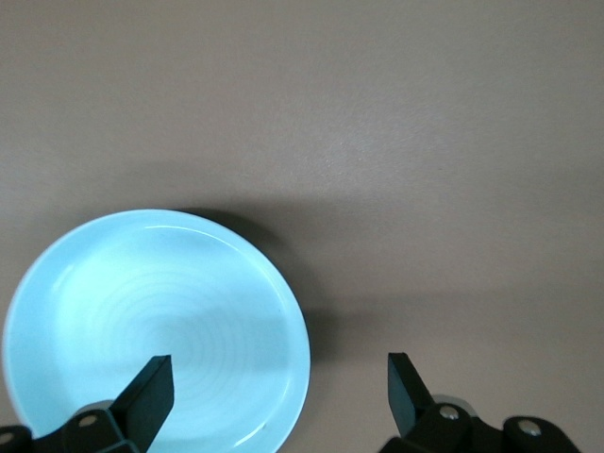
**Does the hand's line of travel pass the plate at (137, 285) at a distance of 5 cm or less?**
No

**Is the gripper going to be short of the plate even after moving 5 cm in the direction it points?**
Yes

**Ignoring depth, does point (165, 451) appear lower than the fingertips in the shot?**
Yes

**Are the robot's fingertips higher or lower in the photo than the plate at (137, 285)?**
Lower

